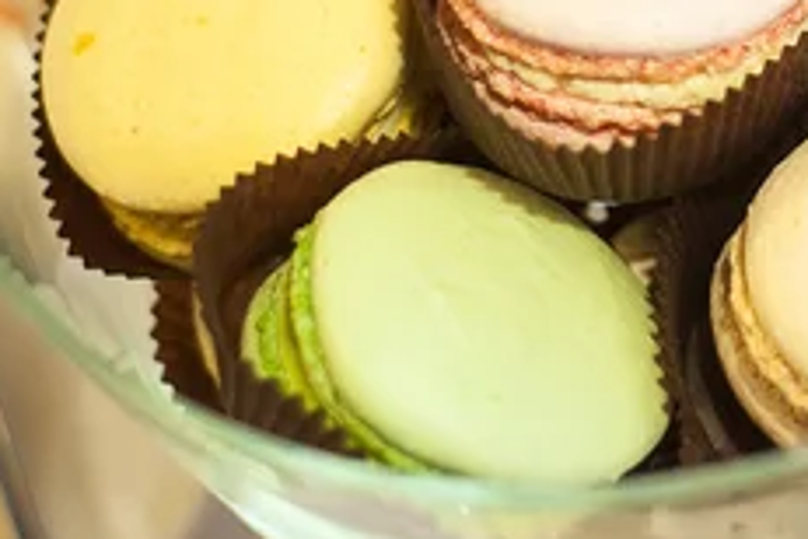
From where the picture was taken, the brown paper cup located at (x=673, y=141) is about 36 cm away.
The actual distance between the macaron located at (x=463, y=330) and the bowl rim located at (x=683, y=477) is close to 5 cm.
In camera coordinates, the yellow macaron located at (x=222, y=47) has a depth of 37 cm.
